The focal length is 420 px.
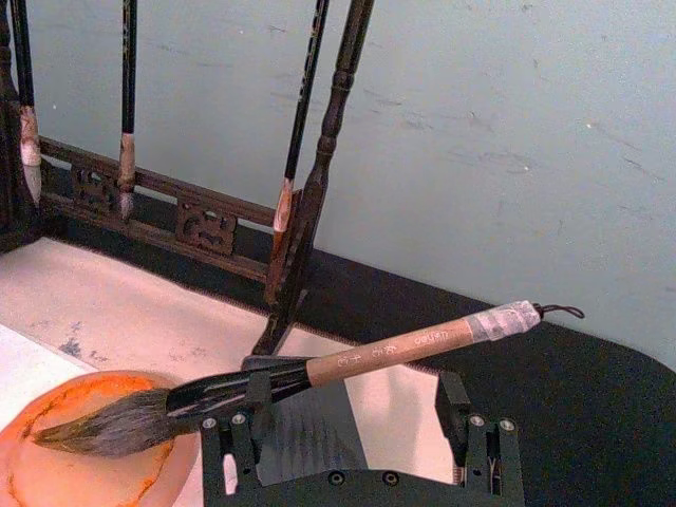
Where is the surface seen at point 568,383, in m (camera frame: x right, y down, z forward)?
(0.211, 0.118, 0.373)

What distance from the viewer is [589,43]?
0.355m

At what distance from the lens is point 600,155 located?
388 millimetres

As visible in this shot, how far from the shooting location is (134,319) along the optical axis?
0.321 meters

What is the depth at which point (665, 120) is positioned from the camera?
0.364 meters

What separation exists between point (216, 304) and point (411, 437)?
0.626ft

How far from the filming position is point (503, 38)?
1.209 feet

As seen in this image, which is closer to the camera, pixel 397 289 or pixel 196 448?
pixel 196 448

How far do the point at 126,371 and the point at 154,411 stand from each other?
71mm

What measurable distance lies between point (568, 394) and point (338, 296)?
224 millimetres

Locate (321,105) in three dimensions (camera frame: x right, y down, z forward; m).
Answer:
(-0.015, -0.155, 0.431)

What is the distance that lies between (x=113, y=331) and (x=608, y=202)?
454 millimetres

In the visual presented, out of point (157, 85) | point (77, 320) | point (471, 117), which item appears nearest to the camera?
point (77, 320)

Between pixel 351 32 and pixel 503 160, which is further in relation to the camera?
pixel 503 160

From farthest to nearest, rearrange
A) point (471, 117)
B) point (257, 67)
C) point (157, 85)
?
point (157, 85) → point (257, 67) → point (471, 117)

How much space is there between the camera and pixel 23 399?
24.3cm

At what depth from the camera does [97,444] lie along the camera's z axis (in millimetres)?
201

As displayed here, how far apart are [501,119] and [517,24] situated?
81 millimetres

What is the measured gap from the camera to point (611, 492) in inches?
11.16

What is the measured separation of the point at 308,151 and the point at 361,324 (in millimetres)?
198

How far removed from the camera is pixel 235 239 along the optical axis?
313mm

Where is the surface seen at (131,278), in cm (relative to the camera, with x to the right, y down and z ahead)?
(-17.8, 2.1, 36.1)

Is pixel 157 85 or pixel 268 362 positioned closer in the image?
pixel 268 362
